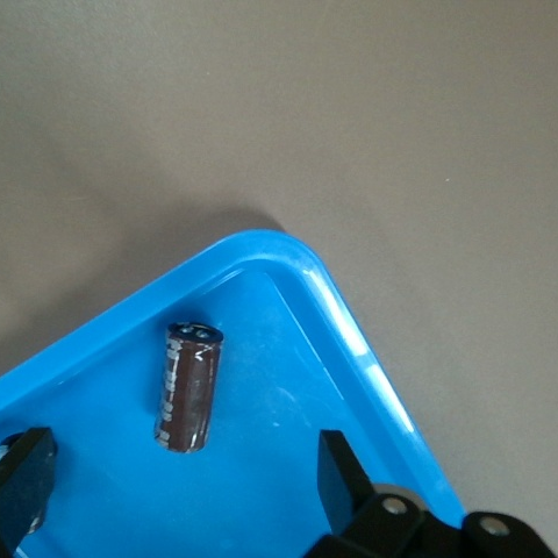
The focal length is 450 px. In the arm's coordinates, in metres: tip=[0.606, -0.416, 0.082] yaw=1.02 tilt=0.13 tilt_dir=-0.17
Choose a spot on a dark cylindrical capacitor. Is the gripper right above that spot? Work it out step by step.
Dark cylindrical capacitor: pixel (193, 343)
Spot straight below the gripper: (187, 389)
Gap right in the image ≈ 0.004 m
Gap up in the image ≈ 0.022 m
Image right, in the arm's axes = (cos(yaw), sin(yaw)) = (cos(1.02), sin(1.02)) = (0.523, 0.852)
Image up, in the arm's axes = (-sin(yaw), cos(yaw)) = (-0.852, 0.523)
Move = gap right × image right + gap up × image up = 0.004 × (0.523, 0.852) + 0.022 × (-0.852, 0.523) = (-0.017, 0.015) m
Goal = tip + move = (0.606, -0.416) + (-0.017, 0.015) = (0.589, -0.401) m
Distance to move = √((-0.017)² + 0.015²) = 0.023 m
Lined up (within 0.02 m)? 0.023 ≥ 0.02, so no
